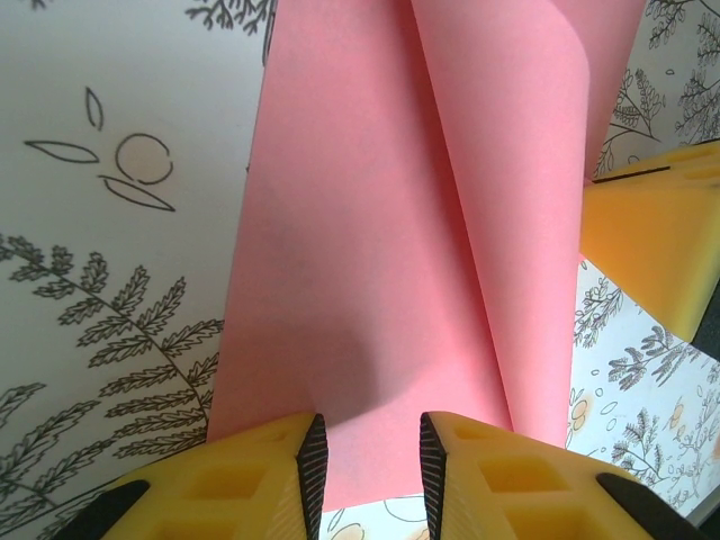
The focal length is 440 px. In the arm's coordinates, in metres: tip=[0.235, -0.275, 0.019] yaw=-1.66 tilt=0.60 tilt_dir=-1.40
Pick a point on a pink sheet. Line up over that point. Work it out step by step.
Pink sheet: at (356, 323)
Spot straight below the gripper: (357, 416)
Gap right in the image: about 0.000 m
Gap up in the image: about 0.023 m
Image right, in the arm's axes = (cos(yaw), sin(yaw)) = (cos(-1.66), sin(-1.66)) = (-0.089, -0.996)
Image up, in the arm's axes = (-sin(yaw), cos(yaw)) = (0.996, -0.089)
Move = gap right * image right + gap up * image up = 0.000 * (-0.089, -0.996) + 0.023 * (0.996, -0.089) = (0.023, -0.002) m
Goal = tip + move = (0.235, -0.275) + (0.023, -0.002) = (0.258, -0.277) m
Distance to move = sqrt(0.023^2 + (-0.002)^2) = 0.023 m
Lined up to begin with (within 0.02 m)? 0.023 >= 0.02, so no
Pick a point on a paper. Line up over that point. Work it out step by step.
Paper: at (128, 100)
Spot straight below the gripper: (357, 416)
Gap right in the image: about -0.036 m
Gap up in the image: about 0.066 m
Image right, in the arm's axes = (cos(yaw), sin(yaw)) = (cos(-1.66), sin(-1.66)) = (-0.089, -0.996)
Image up, in the arm's axes = (-sin(yaw), cos(yaw)) = (0.996, -0.089)
Move = gap right * image right + gap up * image up = -0.036 * (-0.089, -0.996) + 0.066 * (0.996, -0.089) = (0.069, 0.030) m
Goal = tip + move = (0.235, -0.275) + (0.069, 0.030) = (0.304, -0.245) m
Distance to move = sqrt(0.069^2 + 0.030^2) = 0.075 m
Lined up to begin with (within 0.02 m)? 0.075 >= 0.02, so no
